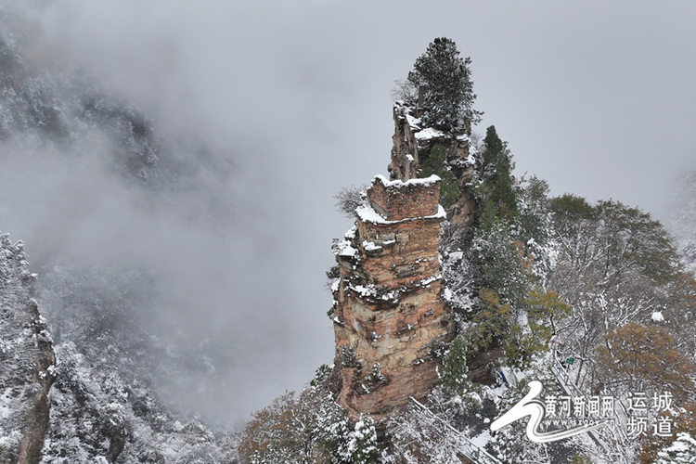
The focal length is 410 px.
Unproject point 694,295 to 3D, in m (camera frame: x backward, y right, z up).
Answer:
(-27.47, 23.31, -4.28)

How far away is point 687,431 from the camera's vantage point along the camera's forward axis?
42.9 feet

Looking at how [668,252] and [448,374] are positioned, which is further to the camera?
[668,252]

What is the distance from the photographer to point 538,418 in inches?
669

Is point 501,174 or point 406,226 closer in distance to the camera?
point 406,226

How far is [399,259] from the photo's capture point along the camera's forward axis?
20109mm

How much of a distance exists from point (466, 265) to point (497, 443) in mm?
10693

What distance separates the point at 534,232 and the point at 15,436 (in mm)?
41143

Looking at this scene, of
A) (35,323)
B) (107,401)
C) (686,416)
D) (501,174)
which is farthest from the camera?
(107,401)

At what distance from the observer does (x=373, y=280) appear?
788 inches

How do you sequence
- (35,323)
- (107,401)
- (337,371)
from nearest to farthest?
1. (337,371)
2. (35,323)
3. (107,401)

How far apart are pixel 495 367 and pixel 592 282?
1102 cm

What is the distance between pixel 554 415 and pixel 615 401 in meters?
5.27

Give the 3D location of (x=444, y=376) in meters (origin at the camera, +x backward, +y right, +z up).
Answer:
(-20.23, 4.80, -7.15)

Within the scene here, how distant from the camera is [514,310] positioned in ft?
77.0

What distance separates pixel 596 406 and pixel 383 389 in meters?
9.54

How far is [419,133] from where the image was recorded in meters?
30.8

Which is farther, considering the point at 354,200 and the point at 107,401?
the point at 107,401

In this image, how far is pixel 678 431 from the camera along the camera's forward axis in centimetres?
1373

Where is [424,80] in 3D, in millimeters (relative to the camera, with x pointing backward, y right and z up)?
(-33344, 6250, 12386)

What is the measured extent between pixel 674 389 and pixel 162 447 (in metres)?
65.8

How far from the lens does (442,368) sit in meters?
20.8

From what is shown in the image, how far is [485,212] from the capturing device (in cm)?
2597
